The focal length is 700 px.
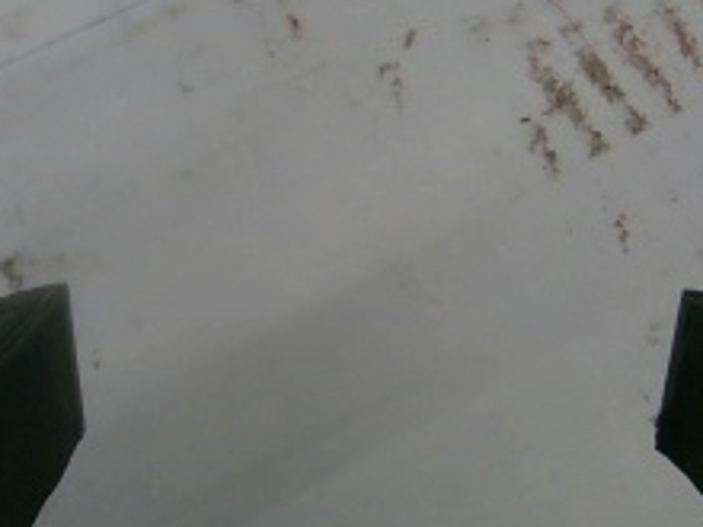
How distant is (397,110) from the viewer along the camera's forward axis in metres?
0.155

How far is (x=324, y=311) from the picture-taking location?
0.148 metres

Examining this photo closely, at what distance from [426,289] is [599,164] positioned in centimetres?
5.0

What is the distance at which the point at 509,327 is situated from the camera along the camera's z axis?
0.156 m

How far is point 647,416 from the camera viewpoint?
0.160 meters

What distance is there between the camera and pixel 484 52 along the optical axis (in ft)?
0.527

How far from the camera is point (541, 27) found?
164 mm

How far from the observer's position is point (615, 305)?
161 mm

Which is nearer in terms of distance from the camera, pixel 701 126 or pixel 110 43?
pixel 110 43

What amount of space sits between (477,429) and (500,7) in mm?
95

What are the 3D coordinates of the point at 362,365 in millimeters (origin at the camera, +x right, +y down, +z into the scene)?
(2, 22, 148)

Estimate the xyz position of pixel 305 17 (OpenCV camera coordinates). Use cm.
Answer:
(-1.1, -5.4, 15.4)

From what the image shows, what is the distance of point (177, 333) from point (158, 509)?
36mm

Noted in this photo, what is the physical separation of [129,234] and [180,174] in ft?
0.055

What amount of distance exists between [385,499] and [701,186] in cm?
10.3

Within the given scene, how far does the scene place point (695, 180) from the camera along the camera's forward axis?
16.8 cm

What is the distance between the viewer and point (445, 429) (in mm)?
151

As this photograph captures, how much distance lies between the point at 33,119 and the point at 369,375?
0.089 metres

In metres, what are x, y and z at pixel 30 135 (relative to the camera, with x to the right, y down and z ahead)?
(-0.067, -0.027, 0.140)

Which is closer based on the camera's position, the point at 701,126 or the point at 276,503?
the point at 276,503

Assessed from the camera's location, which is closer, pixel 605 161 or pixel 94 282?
pixel 94 282
